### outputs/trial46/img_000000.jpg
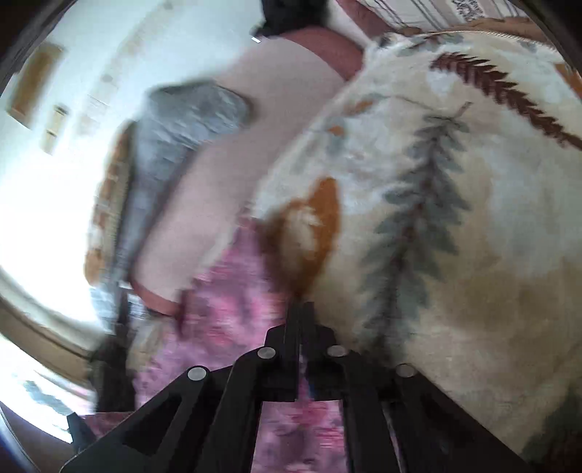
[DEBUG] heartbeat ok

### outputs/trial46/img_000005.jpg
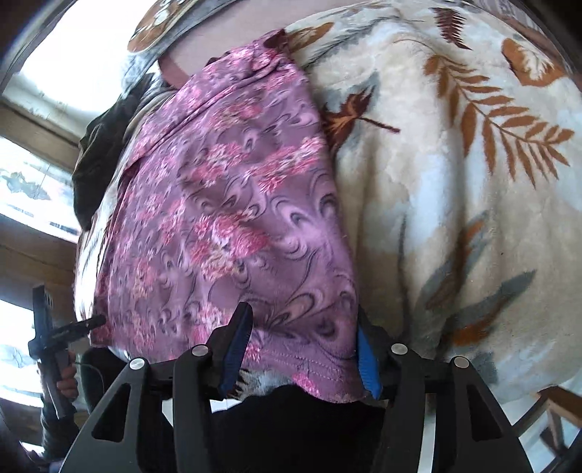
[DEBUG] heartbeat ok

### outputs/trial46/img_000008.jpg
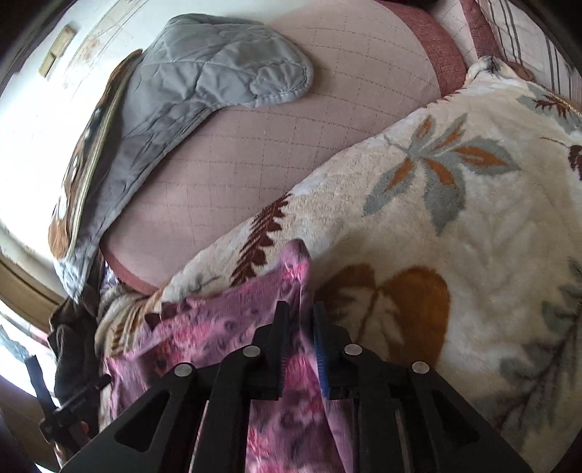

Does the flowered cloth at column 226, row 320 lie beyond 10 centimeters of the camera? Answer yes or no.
Yes
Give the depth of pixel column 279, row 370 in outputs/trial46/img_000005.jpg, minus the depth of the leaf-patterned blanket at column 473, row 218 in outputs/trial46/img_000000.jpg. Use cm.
3
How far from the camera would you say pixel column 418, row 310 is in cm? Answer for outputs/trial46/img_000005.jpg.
10
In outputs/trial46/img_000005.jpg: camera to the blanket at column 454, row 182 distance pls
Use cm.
10
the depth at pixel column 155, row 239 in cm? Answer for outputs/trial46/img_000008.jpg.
31
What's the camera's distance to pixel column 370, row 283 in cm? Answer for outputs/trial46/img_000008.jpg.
13
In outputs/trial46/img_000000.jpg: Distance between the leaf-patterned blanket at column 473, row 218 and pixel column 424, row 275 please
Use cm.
4
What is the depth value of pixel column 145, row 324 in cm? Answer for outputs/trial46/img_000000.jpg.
47
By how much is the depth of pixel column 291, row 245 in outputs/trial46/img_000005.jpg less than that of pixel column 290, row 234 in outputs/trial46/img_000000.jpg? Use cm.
8
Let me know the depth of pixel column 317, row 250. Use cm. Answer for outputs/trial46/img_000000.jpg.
17
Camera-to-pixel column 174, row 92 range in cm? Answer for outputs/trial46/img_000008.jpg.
16
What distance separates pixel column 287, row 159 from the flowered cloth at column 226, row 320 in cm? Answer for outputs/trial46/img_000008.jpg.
20
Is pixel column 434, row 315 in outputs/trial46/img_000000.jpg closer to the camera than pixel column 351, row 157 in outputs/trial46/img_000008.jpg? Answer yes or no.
Yes
